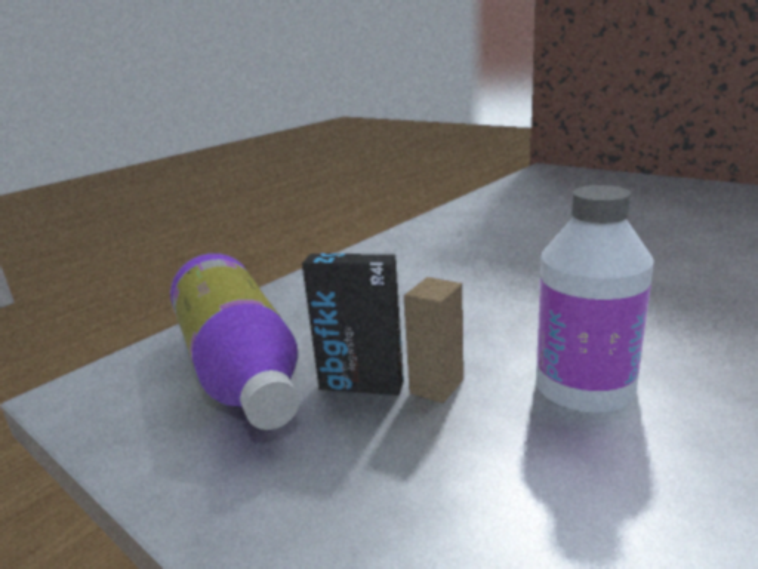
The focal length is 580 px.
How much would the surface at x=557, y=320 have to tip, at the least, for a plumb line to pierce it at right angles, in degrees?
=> 90
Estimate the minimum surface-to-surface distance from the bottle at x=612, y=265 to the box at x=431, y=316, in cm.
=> 4.6
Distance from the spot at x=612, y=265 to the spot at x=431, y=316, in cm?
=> 10.3
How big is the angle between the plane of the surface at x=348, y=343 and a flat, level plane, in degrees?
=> 90
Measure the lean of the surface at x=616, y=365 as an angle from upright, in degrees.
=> 0
